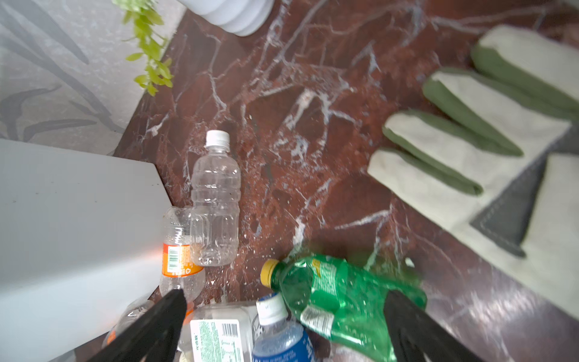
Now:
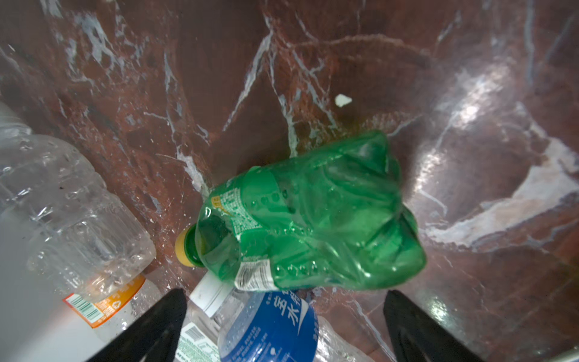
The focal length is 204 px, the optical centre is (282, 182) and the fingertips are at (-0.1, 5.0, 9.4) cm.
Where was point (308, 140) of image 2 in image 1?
[380, 266]
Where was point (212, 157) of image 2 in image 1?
[317, 234]
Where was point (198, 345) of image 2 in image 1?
[221, 340]
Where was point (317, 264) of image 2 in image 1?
[364, 336]
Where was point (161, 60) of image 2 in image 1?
[325, 179]
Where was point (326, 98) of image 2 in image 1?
[401, 255]
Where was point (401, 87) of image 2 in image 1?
[442, 279]
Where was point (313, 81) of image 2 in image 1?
[399, 243]
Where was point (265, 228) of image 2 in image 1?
[337, 297]
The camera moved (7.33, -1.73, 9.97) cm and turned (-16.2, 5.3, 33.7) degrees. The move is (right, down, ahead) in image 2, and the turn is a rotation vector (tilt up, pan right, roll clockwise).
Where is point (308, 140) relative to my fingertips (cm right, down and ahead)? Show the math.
Same point in image 1: (380, 266)
Lens distortion: small
Corrected for the turn = (380, 266) rotated by (16.2, -5.3, -33.7) degrees = (367, 148)
Shift in x = 367 − 308 = 59 px
Pixels from centre = 367 − 282 = 85 px
Depth = (focal length × move right − pixels from centre × move ahead) ÷ shift = (204 × 7.33 − 85 × 9.97) ÷ 59 = (1495.32 − 847.45) ÷ 59 = 647.87 ÷ 59 = 11.0 cm
Right of the camera = (x − centre x) × depth ÷ focal length = (308 − 282) × 11.0 ÷ 204 = 1.4 cm
Down from the camera = (y − centre y) × depth ÷ focal length = (140 − 182) × 11.0 ÷ 204 = -2.3 cm
From the fingertips = (right, down, depth) − fingertips = (1.4, -2.3, 11.0) − (-0.1, 5.0, 9.4) = (1.5, -7.3, 1.6) cm
Between the fingers? no
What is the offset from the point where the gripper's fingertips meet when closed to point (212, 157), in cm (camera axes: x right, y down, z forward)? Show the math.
Same point in image 1: (317, 234)
Lens distortion: small
Corrected for the turn = (317, 234) rotated by (16.2, -5.3, -33.7) degrees = (304, 156)
Shift in x = 304 − 212 = 92 px
Pixels from centre = 304 − 282 = 22 px
Depth = (focal length × move right − pixels from centre × move ahead) ÷ shift = (204 × 7.33 − 22 × 9.97) ÷ 92 = (1495.32 − 219.34) ÷ 92 = 1275.98 ÷ 92 = 13.9 cm
Right of the camera = (x − centre x) × depth ÷ focal length = (212 − 282) × 13.9 ÷ 204 = -4.8 cm
Down from the camera = (y − centre y) × depth ÷ focal length = (157 − 182) × 13.9 ÷ 204 = -1.7 cm
From the fingertips = (right, down, depth) − fingertips = (-4.8, -1.7, 13.9) − (-0.1, 5.0, 9.4) = (-4.7, -6.7, 4.5) cm
Between the fingers? no
